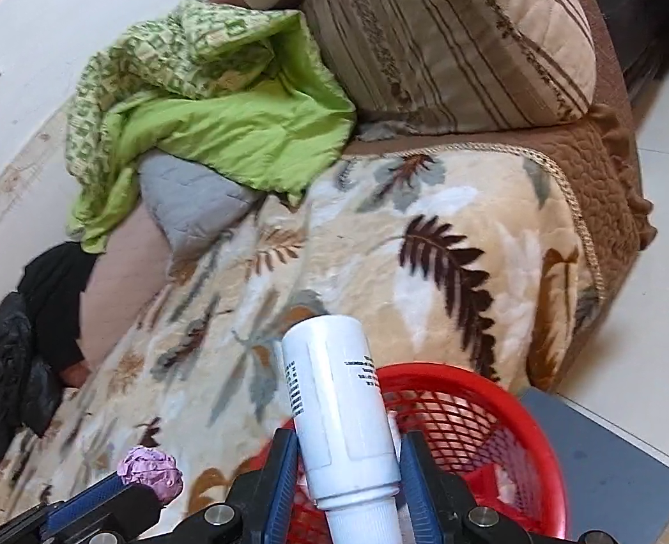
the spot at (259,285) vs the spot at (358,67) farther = The spot at (358,67)
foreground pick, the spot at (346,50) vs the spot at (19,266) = The spot at (346,50)
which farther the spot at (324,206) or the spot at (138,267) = The spot at (138,267)
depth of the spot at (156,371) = 492 mm
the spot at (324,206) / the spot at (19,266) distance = 1046 mm
